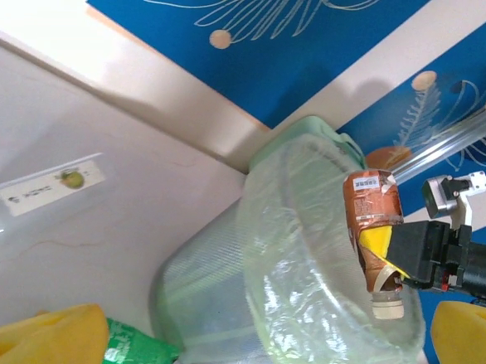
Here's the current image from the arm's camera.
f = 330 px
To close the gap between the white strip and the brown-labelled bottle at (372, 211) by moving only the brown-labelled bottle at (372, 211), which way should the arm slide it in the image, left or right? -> left
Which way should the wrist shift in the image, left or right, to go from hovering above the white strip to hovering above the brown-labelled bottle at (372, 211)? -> right
